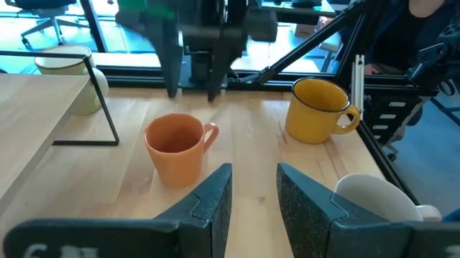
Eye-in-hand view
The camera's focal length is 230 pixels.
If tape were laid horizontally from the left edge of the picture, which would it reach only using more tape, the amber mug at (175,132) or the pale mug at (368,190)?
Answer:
the pale mug
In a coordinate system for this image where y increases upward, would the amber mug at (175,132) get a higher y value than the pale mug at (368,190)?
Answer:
yes
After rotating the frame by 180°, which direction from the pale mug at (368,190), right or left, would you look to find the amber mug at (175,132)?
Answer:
right
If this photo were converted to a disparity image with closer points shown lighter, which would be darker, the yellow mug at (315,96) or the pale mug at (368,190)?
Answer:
the yellow mug
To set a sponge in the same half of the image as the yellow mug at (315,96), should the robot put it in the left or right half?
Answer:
right
